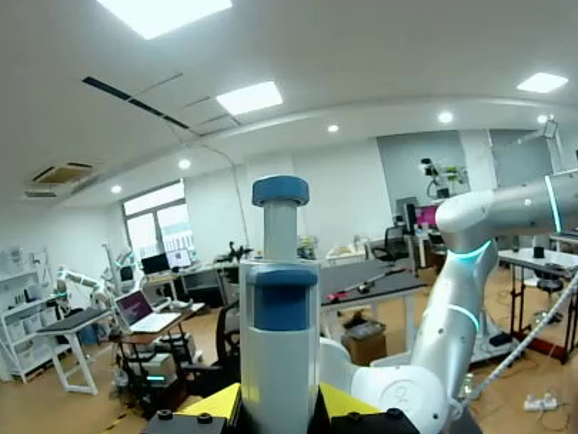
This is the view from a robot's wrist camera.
pixel 531,329 depth from viewpoint - 7ft
pixel 277,27 camera depth - 6ft
relative depth pixel 520,146 wrt pixel 474,376 - 10ft
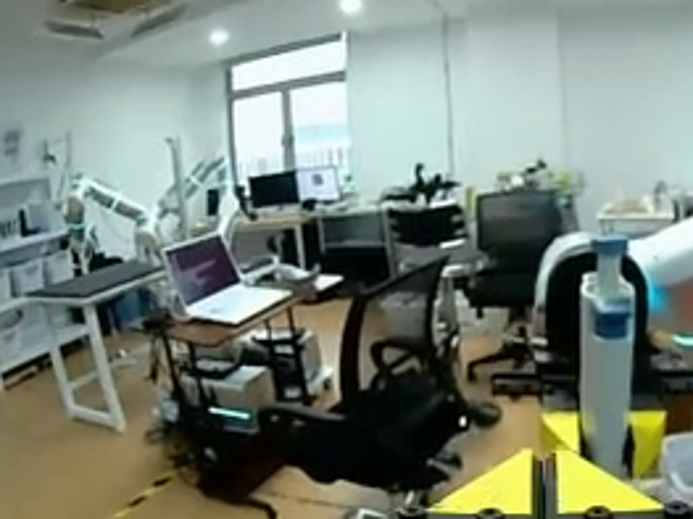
pixel 504,449 depth from viewpoint - 7ft
pixel 425,54 camera depth - 17ft
relative depth pixel 430,67 wrt pixel 156,391 - 6ft
